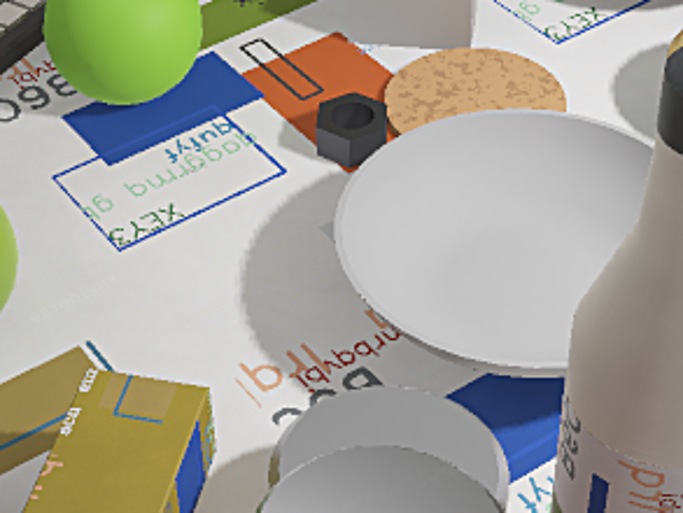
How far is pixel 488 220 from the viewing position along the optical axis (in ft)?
2.303

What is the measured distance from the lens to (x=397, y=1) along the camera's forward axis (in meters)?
0.787

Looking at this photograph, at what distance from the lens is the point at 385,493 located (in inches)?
16.74

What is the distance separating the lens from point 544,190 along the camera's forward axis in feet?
2.314

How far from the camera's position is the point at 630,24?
2.673 ft
